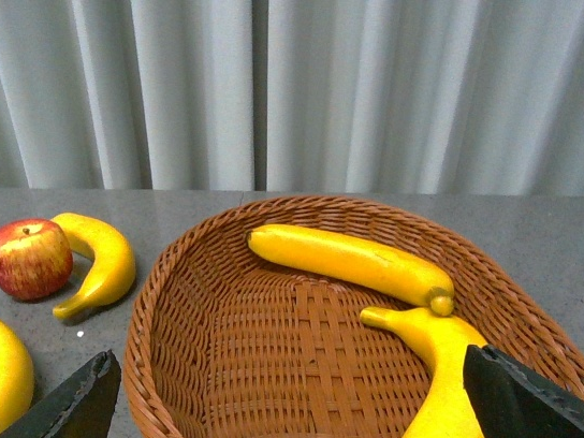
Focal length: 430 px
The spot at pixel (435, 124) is 97 millimetres above the tabletop.
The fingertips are 159 millimetres off the tabletop.
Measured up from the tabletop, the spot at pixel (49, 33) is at 210 millimetres.
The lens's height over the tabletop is 229 millimetres.
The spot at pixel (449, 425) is 51 millimetres above the tabletop.
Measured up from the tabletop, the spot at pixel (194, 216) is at 0 millimetres.
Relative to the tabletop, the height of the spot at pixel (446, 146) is 70 millimetres.
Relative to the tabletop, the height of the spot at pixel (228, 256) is 36 millimetres.
